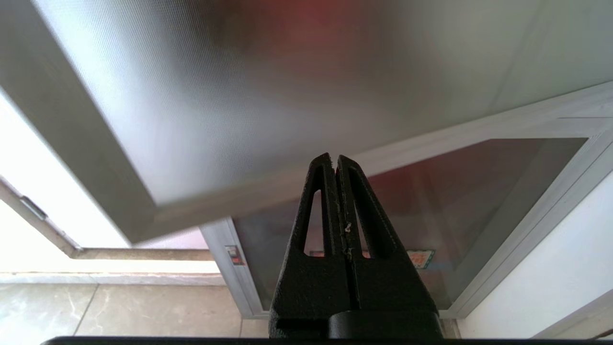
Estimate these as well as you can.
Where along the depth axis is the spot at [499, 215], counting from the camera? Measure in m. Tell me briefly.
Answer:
The spot at [499, 215] is at a depth of 0.568 m.
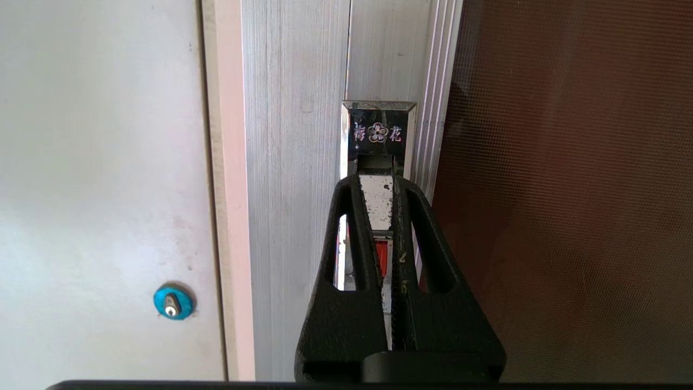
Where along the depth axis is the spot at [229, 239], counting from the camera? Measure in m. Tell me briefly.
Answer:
The spot at [229, 239] is at a depth of 0.419 m.
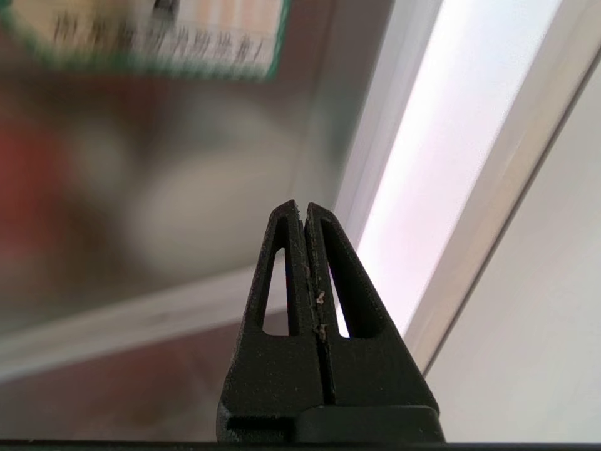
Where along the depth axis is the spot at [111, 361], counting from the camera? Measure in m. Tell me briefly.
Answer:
The spot at [111, 361] is at a depth of 0.491 m.
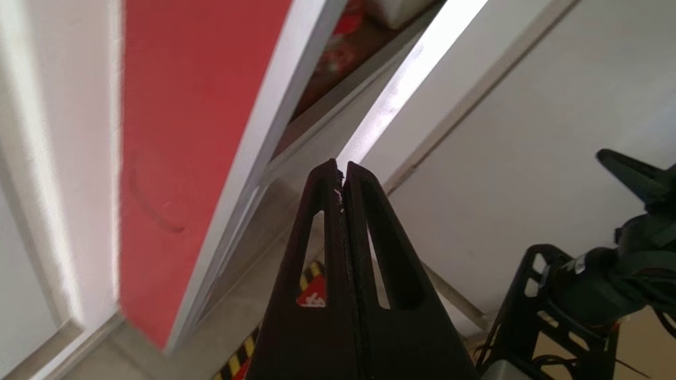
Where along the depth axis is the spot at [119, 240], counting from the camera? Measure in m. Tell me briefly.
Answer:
The spot at [119, 240] is at a depth of 0.708 m.
